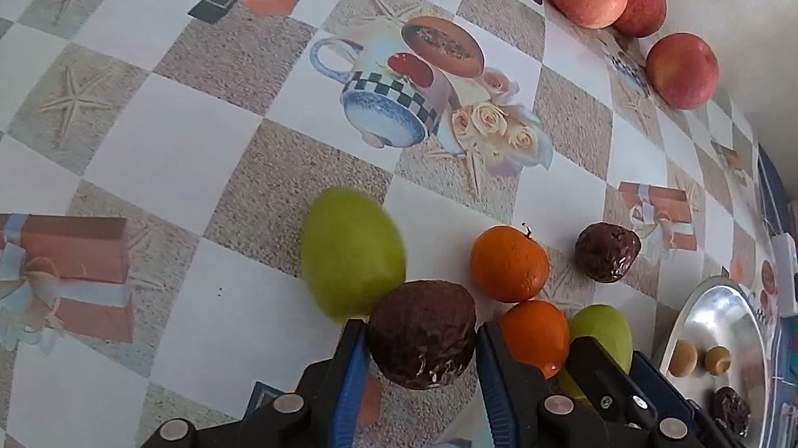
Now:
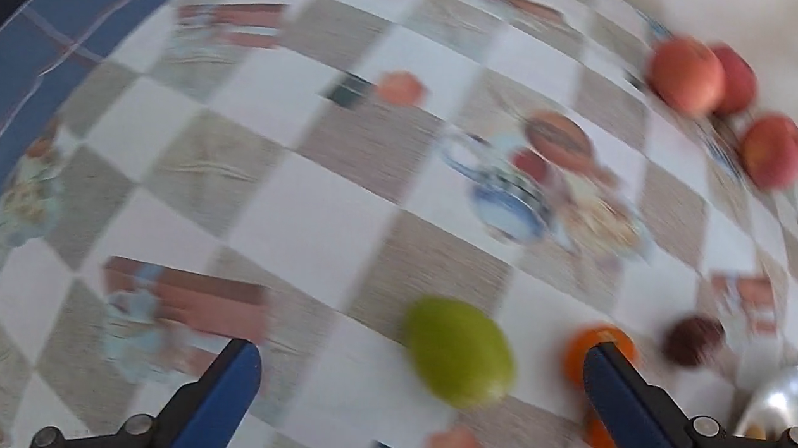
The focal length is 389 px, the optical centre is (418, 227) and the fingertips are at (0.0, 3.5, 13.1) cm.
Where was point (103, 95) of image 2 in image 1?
out of view
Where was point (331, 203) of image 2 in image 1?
[192, 122]
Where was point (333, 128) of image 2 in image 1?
[198, 46]
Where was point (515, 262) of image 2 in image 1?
[394, 169]
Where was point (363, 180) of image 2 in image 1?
[227, 94]
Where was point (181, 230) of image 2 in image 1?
[44, 173]
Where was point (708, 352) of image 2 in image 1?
[624, 262]
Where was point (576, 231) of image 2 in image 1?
[464, 135]
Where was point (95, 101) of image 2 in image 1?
out of view
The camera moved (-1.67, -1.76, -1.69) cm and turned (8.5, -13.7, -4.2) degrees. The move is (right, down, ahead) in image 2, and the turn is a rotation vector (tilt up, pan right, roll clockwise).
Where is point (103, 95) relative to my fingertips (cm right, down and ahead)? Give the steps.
Same point in image 1: out of view, so can't triangulate
Depth by eye ≈ 18.7 cm
Right of the camera ≈ -21.3 cm
Down from the camera ≈ -9.0 cm
Offset = (right, down, depth) - fingertips = (-21.3, -9.0, 18.7) - (0.0, 3.5, 13.1) = (-21.3, -12.5, 5.6) cm
If I closed now, would that point be between the fingertips? no
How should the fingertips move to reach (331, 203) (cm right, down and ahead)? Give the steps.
Same point in image 1: (192, 122)
Lens distortion: too large to triangulate
Depth by eye ≈ 19.1 cm
Right of the camera = (x - centre x) × depth / focal length = (331 - 418) × 19.1 / 389 = -4.3 cm
Down from the camera = (y - centre y) × depth / focal length = (203 - 227) × 19.1 / 389 = -1.2 cm
Offset = (right, down, depth) - fingertips = (-4.3, -1.2, 19.1) - (0.0, 3.5, 13.1) = (-4.3, -4.7, 6.0) cm
If I closed now, would that point be between the fingertips? no
